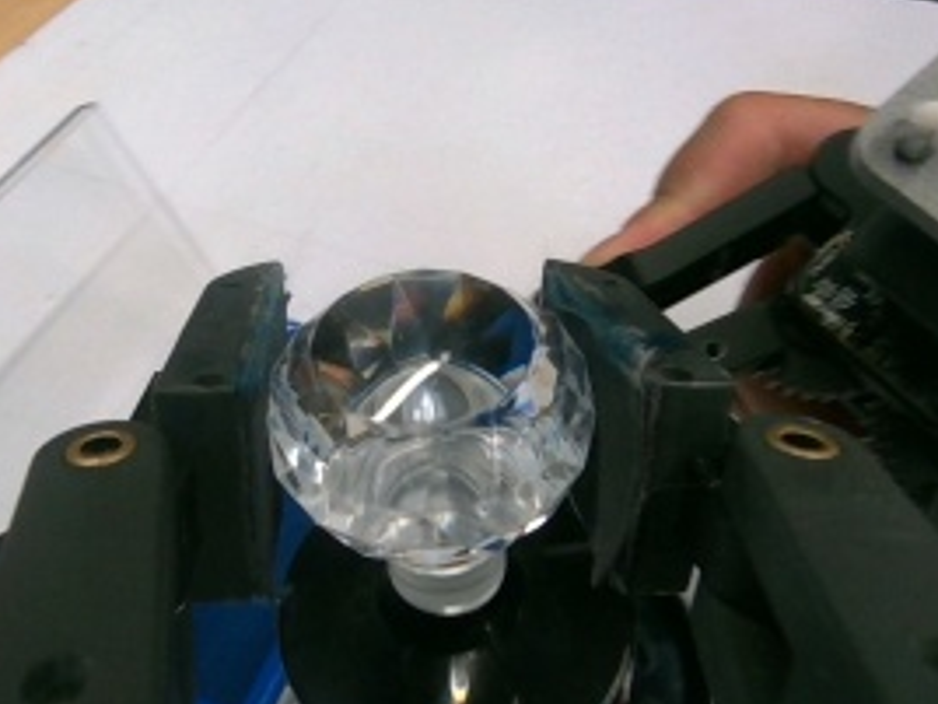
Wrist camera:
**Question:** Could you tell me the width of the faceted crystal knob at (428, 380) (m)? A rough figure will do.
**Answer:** 0.04

